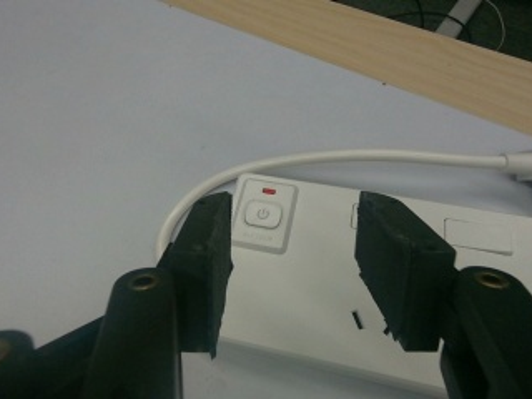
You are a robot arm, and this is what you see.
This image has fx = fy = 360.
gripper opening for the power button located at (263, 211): 17 millimeters.
